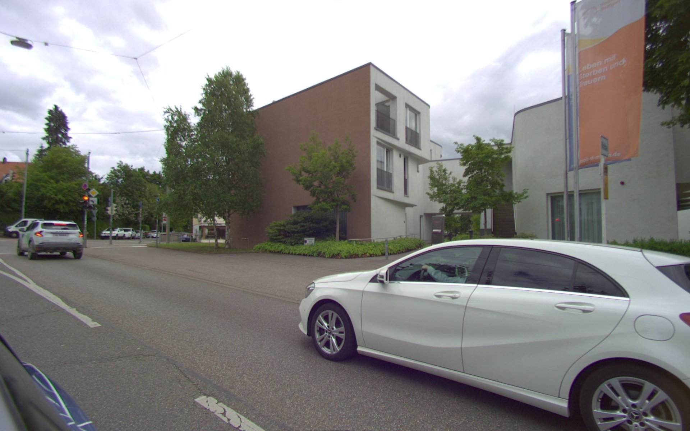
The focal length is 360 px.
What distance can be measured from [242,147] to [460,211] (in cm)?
1277

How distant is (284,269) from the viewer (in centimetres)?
1374

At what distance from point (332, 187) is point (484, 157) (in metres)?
7.09

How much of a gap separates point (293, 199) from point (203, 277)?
1235 centimetres

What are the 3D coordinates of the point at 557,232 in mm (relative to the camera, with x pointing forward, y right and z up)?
(16730, 10158, -821)

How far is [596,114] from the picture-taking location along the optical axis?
26.8 feet

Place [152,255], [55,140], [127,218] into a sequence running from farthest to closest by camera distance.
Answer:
[55,140], [127,218], [152,255]

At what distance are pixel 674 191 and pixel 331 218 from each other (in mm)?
14759

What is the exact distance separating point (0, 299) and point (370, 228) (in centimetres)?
1450

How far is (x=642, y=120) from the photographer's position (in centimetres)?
745

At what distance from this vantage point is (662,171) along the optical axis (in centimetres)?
1330

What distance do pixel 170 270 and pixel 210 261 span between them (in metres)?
3.95

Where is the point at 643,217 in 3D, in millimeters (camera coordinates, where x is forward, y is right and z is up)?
(13700, 11601, -134)

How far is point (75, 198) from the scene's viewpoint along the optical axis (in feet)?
142

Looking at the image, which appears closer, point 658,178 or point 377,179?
point 658,178

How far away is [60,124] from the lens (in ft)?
207

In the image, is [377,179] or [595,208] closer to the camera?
[595,208]

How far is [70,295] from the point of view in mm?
7354

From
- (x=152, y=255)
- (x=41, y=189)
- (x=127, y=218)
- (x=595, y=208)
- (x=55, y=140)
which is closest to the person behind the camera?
(x=595, y=208)

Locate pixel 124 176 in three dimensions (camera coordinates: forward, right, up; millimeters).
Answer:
(56383, -33750, 5787)

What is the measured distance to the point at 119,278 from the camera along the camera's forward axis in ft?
33.9

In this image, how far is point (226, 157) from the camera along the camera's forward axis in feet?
74.9
